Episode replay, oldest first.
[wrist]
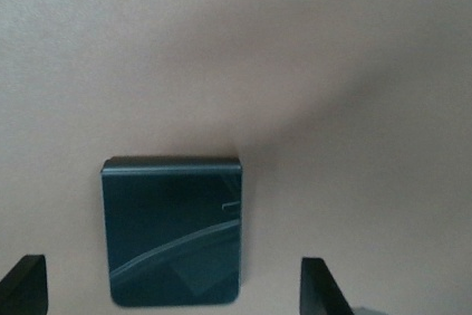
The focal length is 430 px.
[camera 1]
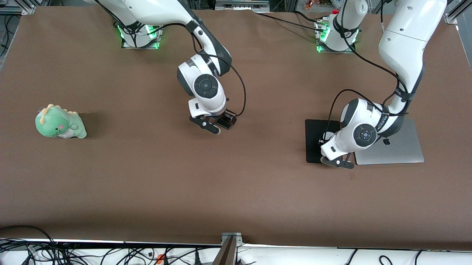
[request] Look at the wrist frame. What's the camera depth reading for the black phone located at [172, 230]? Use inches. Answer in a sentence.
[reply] The black phone located at [172, 230] sits 8.7 in from the camera.
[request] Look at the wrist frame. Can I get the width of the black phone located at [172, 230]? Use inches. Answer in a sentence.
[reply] The real-world width of the black phone located at [172, 230] is close to 2.7 in.
